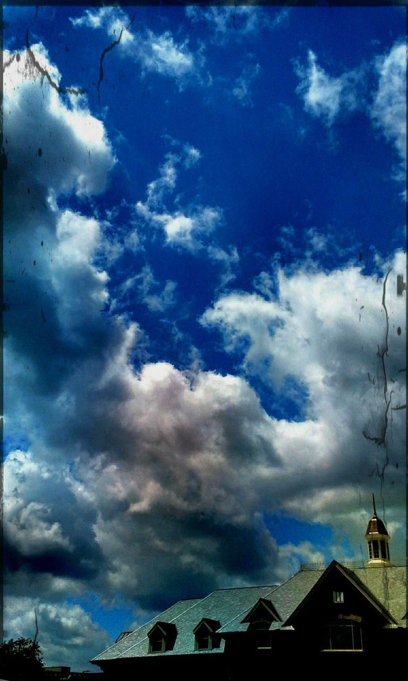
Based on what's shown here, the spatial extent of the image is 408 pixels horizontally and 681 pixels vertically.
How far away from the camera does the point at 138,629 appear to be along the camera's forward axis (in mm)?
55906

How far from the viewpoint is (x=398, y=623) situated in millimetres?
43375

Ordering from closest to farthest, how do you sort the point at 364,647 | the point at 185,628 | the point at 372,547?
the point at 364,647, the point at 185,628, the point at 372,547

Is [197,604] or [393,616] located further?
[197,604]

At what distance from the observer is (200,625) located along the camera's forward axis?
49.9 m

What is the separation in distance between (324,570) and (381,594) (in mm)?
4387

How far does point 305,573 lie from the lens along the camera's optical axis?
5312 cm

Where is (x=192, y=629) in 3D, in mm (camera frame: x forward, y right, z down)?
(51688, -932, 23523)

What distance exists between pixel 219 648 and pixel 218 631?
1.22 metres

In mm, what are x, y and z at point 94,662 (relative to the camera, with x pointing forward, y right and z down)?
(53125, -9158, 26940)

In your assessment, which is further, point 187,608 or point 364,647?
point 187,608

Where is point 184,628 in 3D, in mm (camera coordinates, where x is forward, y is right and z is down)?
(52406, -1649, 23762)

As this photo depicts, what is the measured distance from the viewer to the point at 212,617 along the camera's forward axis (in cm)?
5178

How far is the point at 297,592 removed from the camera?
1966 inches

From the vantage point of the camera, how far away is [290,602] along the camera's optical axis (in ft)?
160

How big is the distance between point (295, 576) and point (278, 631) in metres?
7.97

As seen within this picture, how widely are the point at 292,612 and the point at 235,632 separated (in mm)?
4590

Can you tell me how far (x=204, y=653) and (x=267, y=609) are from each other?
6051 mm

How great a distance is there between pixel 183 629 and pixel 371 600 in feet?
54.0

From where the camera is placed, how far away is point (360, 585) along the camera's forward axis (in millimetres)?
46219

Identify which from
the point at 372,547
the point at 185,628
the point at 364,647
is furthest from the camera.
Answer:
the point at 372,547

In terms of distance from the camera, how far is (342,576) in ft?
153

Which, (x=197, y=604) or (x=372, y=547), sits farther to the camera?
(x=372, y=547)
